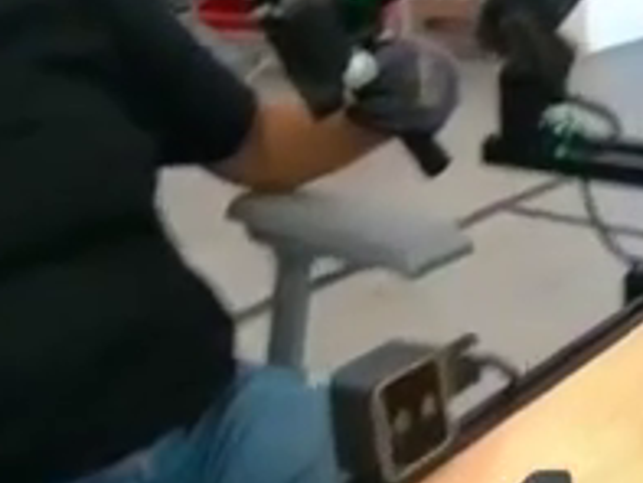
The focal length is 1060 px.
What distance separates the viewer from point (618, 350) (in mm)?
531

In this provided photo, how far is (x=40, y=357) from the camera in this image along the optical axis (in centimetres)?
63.4

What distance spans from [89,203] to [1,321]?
0.091 m

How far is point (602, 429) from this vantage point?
0.455 metres

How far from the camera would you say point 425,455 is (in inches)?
17.19

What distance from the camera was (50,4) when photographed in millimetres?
686

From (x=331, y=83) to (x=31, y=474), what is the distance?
0.311 meters

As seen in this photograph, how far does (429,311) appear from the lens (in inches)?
99.54

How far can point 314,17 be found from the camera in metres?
0.727

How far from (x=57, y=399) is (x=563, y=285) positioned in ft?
7.031

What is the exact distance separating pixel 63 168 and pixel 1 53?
6.9 centimetres

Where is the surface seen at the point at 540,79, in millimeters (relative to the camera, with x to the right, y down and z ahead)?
(175, -129, 838)

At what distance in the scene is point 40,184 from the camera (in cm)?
65.5

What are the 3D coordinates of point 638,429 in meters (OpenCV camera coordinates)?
(0.140, 0.083, 0.451)

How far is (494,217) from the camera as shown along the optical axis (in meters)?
3.213

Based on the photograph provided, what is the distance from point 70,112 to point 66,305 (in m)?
0.116

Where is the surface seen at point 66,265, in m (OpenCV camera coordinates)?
(-0.142, 0.016, 0.665)
